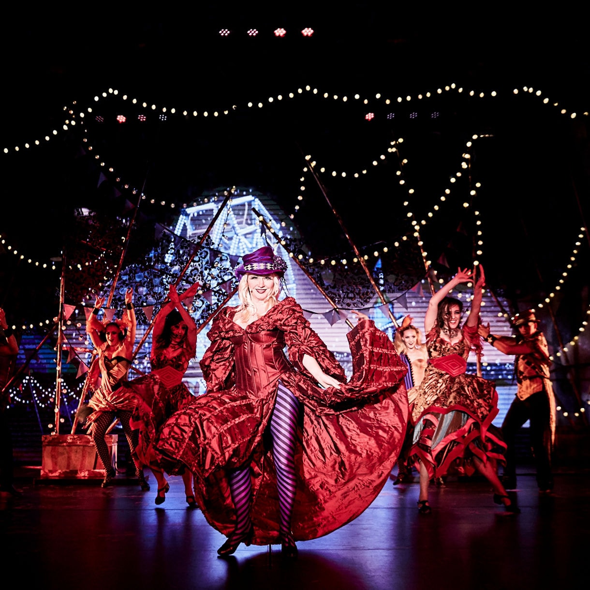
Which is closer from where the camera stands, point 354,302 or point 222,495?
point 222,495

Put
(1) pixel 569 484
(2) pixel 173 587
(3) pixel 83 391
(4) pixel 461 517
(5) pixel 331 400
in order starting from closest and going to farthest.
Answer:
(2) pixel 173 587
(5) pixel 331 400
(4) pixel 461 517
(1) pixel 569 484
(3) pixel 83 391

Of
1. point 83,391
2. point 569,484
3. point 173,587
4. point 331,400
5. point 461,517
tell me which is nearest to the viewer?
point 173,587

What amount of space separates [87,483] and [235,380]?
4321mm

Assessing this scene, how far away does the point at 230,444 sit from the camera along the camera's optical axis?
3.17 meters

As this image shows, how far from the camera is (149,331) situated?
791 cm

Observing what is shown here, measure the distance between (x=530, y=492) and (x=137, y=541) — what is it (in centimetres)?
368

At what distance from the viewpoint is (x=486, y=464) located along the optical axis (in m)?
4.65

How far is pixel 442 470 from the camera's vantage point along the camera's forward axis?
187 inches

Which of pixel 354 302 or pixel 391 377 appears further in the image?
pixel 354 302

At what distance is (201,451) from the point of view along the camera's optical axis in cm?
315

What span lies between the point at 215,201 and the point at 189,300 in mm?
2468

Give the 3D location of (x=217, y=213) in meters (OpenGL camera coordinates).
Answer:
(-0.92, 0.97, -8.37)

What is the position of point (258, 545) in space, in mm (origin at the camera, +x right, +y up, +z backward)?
(-185, -1253, -3521)

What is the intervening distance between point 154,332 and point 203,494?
210 cm

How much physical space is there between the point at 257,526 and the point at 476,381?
204 centimetres

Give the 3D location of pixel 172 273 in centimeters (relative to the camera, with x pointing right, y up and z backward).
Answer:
(-140, 24, -805)

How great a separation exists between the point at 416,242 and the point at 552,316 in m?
2.45

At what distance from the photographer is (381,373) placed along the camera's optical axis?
3463mm

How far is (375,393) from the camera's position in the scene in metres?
3.43

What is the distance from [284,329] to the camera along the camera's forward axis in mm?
3428

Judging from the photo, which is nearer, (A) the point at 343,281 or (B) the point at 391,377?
(B) the point at 391,377

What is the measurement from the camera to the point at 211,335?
141 inches
